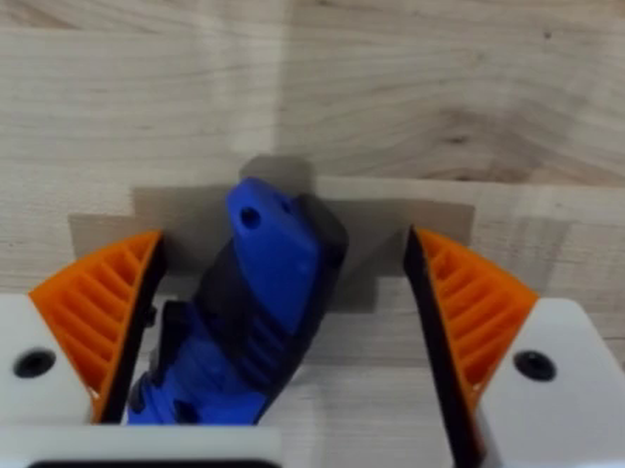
The spot at pixel (414, 354) or the spot at pixel (453, 96), farther from camera? Reply in plain English. Answer: My answer is the spot at pixel (414, 354).
Give the depth of the spot at pixel (507, 176) relative to the camera. Use m. Round it. Reply in plain English. Answer: I'd estimate 0.20 m.
Quick check: how far is the spot at pixel (529, 125) from the spot at pixel (453, 96), in m? Round it. Reply in plain English. Answer: It's about 0.03 m.
Give the 3D distance separating the spot at pixel (507, 176) and the spot at pixel (34, 166). Use m. Round it. Reply in plain English. Answer: ~0.18 m
What is the depth value of the spot at pixel (529, 125), in m? Round it. Reply in plain English. Answer: It's about 0.20 m away.
how far between the spot at pixel (546, 23) and the spot at pixel (414, 354)
Use m. Round it. Reply in plain English. Answer: Around 0.14 m.
How far is the spot at pixel (311, 65) from where the picture was taken, in m? Round it. Reply in plain English. Answer: I'd estimate 0.18 m.
